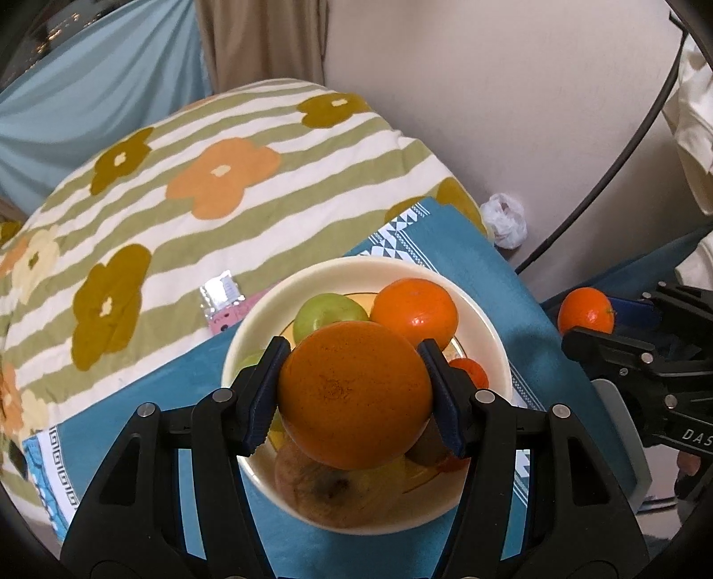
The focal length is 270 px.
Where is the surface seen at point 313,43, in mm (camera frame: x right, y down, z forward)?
(-182, -995, 872)

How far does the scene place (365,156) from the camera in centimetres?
59.4

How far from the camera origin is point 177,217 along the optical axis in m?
0.492

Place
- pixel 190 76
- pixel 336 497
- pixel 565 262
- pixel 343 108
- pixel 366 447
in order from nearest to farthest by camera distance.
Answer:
1. pixel 366 447
2. pixel 336 497
3. pixel 565 262
4. pixel 343 108
5. pixel 190 76

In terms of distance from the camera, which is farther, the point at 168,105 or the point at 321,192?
the point at 168,105

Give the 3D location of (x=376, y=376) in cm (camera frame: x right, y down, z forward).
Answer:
(0.7, 3.2, 8.0)

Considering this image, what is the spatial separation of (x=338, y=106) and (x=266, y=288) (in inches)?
23.70

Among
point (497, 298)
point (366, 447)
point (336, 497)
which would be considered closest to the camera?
point (366, 447)

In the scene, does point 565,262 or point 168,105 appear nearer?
point 565,262

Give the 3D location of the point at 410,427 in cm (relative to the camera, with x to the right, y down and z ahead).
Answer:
(1.8, 5.0, 7.8)

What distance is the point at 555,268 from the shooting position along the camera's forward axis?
0.650 meters

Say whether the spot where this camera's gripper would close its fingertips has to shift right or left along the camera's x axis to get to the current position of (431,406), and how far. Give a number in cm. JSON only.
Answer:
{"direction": "right", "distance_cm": 2.7}

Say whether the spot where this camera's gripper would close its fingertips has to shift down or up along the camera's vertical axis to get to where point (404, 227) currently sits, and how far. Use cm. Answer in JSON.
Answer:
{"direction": "up", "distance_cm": 8.2}

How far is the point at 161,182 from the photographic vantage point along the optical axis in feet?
1.776

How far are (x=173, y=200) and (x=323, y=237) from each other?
0.376 metres

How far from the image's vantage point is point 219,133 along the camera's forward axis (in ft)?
2.107

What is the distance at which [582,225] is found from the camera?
0.524 meters

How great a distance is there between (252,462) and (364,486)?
7.4cm

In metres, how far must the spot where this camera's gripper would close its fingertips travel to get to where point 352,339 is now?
0.043

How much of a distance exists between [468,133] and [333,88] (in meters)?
0.710

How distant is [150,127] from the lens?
2.130ft

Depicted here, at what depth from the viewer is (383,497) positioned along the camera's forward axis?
0.102 metres

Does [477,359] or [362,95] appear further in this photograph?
[362,95]

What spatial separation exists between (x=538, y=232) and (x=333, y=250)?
590mm

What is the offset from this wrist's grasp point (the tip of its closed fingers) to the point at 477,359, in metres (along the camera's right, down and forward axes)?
(0.095, 0.032, 0.059)

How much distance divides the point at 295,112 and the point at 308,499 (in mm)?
881

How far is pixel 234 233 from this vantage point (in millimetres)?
494
